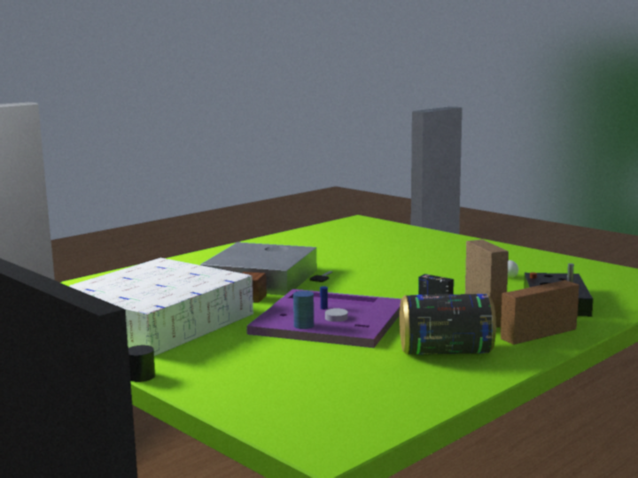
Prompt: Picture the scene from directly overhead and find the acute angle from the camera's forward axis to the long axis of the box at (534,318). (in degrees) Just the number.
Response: 61

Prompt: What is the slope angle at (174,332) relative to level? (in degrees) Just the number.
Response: 90

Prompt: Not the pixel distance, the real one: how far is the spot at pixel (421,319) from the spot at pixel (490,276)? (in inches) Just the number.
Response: 6

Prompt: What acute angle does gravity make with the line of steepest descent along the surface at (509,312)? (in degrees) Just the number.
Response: 0

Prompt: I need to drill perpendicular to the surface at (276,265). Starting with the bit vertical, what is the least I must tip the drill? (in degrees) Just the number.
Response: 2

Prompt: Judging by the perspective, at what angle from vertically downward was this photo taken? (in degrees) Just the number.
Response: 76

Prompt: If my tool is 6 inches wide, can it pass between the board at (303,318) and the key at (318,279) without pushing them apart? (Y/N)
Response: N

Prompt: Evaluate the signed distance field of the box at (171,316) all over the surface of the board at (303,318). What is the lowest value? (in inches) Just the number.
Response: 1

